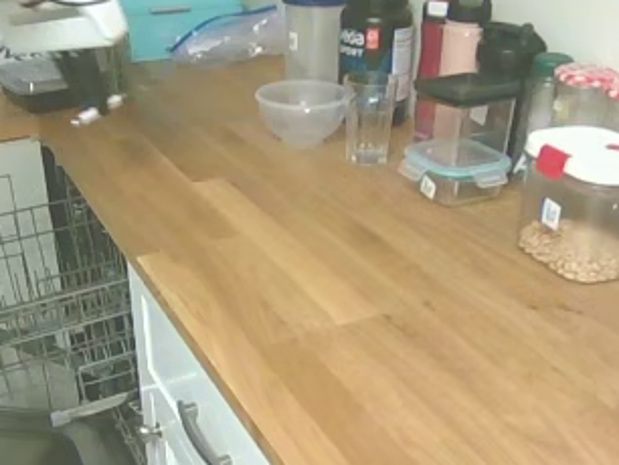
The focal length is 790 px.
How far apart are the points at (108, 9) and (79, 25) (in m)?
0.045
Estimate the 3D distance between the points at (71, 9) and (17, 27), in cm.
11.4
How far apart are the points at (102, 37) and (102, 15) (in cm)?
2.8
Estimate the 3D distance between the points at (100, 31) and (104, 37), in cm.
0.8
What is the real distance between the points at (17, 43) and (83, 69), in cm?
10.6
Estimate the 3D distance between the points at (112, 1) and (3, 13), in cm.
17.4
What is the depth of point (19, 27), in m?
1.035
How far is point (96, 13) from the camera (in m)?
0.943
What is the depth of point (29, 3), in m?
0.978
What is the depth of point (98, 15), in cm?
94.5
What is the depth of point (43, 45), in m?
1.034
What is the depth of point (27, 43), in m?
1.047
